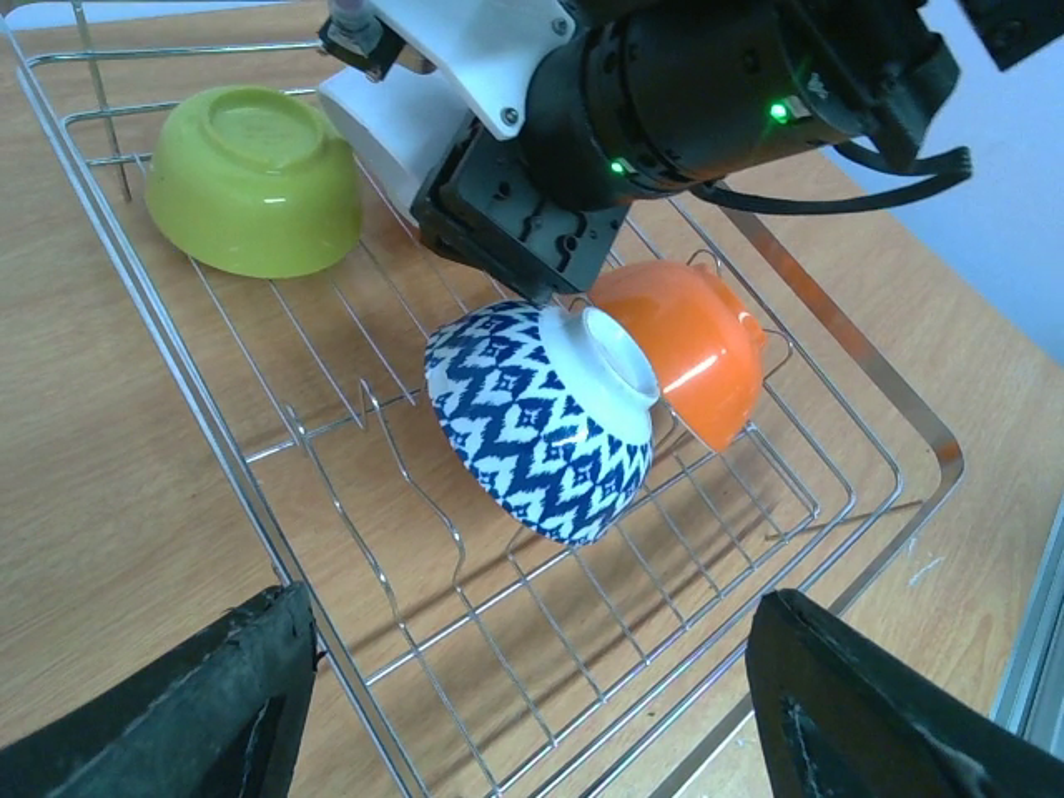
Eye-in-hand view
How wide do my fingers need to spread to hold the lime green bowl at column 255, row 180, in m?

Roughly 0.102 metres

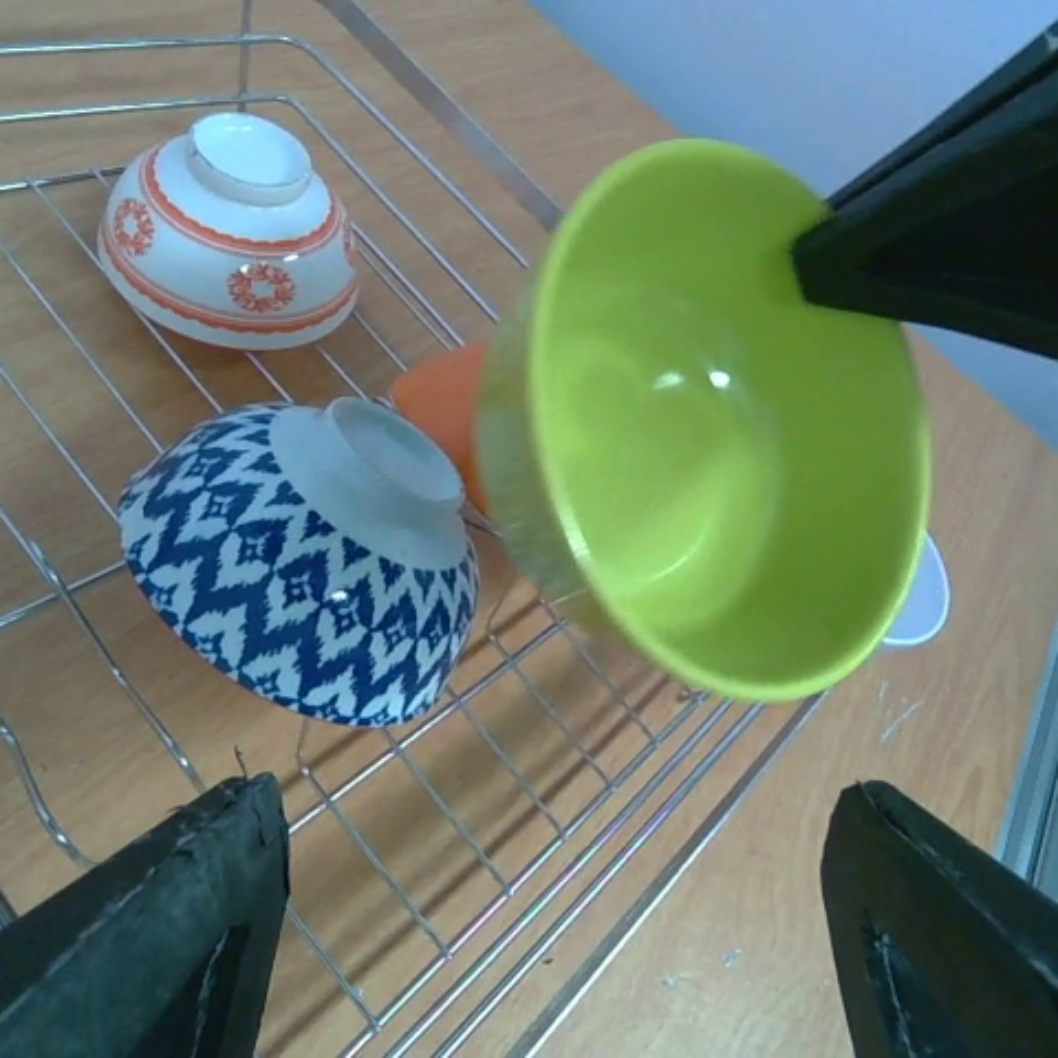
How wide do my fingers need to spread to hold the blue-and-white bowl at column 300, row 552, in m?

Roughly 0.103 metres

